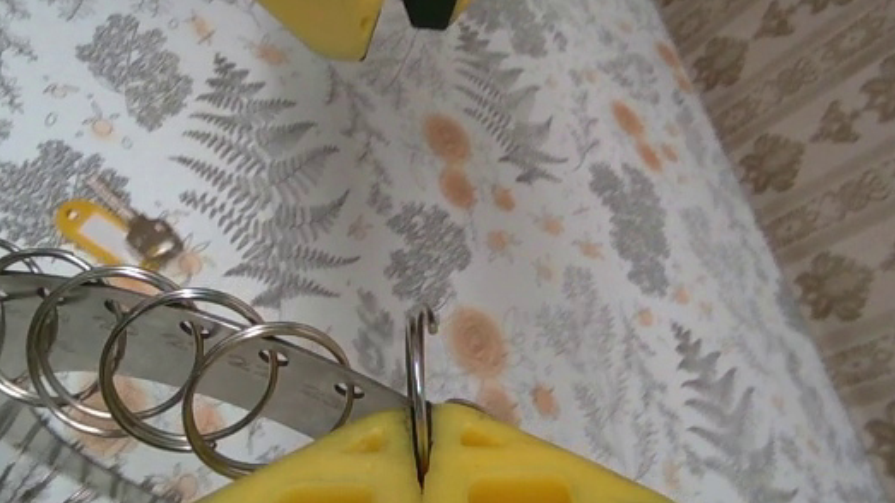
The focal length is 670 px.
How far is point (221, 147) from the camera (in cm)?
35.7
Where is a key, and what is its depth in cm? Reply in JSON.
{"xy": [153, 238], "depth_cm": 30.8}
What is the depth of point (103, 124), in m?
0.33
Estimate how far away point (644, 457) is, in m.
0.41
